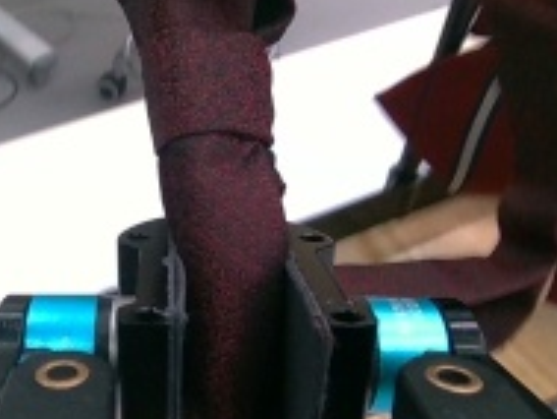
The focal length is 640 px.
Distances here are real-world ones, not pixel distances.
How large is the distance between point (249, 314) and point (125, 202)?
8.67 inches

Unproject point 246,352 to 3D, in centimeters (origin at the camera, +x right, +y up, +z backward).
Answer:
(-0.4, -1.9, -8.4)

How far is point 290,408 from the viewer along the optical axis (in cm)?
8.4

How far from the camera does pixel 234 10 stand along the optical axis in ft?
0.29

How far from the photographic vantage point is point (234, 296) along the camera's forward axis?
8.1cm

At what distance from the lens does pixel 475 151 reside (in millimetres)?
241

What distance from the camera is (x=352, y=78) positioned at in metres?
0.41

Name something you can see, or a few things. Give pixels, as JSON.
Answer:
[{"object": "dark red tie", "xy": [219, 187]}]

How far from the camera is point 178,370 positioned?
78mm

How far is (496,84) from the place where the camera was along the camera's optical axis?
0.720 feet

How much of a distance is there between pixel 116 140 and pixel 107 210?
2.99 inches

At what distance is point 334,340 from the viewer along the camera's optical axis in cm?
7.4

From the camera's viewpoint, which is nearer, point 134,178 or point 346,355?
point 346,355

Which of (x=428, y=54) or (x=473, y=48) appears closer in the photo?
(x=473, y=48)

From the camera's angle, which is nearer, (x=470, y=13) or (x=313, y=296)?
(x=313, y=296)

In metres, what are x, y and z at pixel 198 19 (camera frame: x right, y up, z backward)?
(-0.011, 0.025, -0.084)
